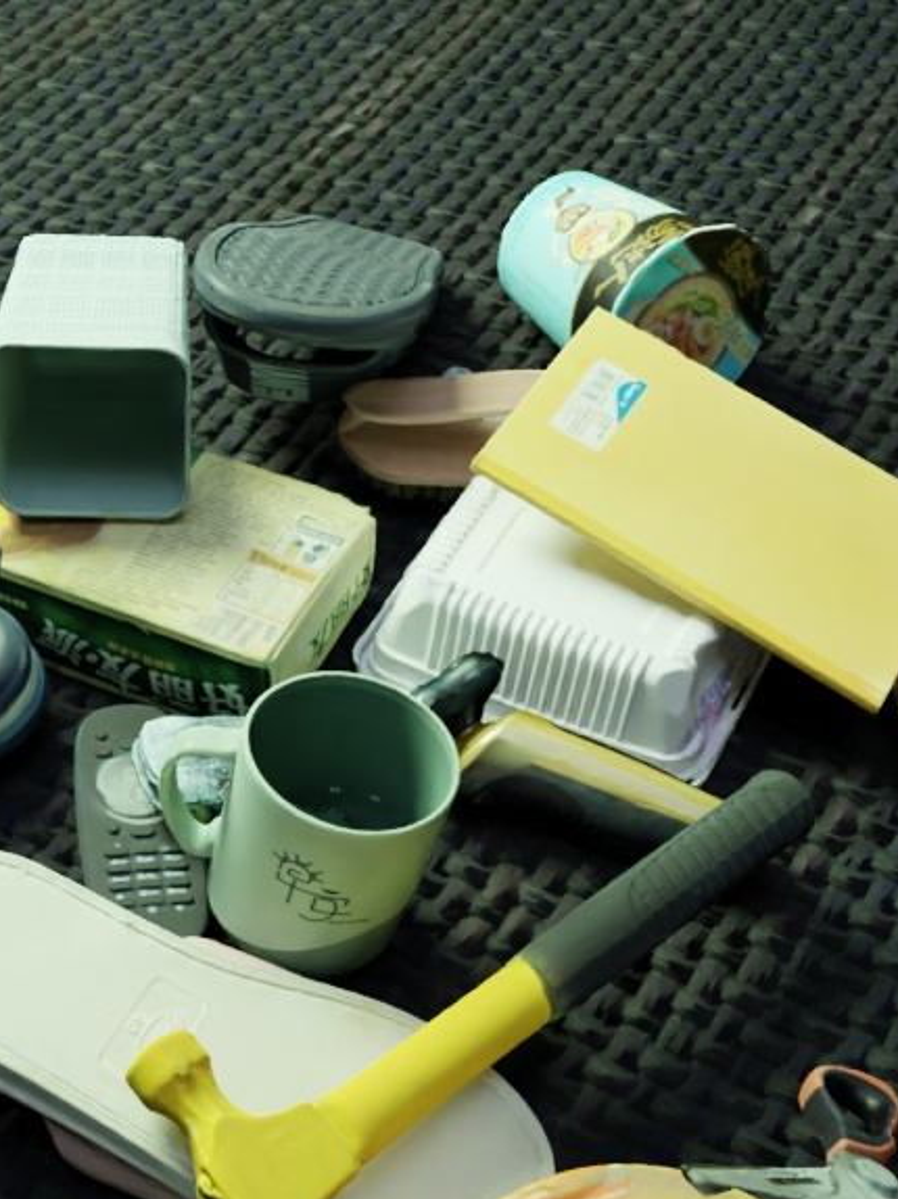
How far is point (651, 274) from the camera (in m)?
0.953
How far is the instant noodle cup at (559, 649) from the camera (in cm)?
88.0
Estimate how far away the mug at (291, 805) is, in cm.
75.9
